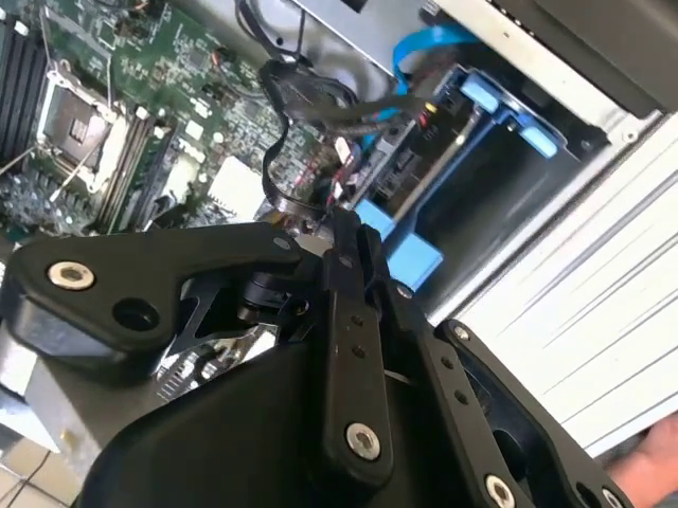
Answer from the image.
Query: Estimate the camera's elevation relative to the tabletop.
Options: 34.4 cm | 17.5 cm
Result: 34.4 cm
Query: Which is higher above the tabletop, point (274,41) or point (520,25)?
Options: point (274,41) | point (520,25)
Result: point (520,25)
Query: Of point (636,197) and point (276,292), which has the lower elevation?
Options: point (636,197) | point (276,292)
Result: point (636,197)
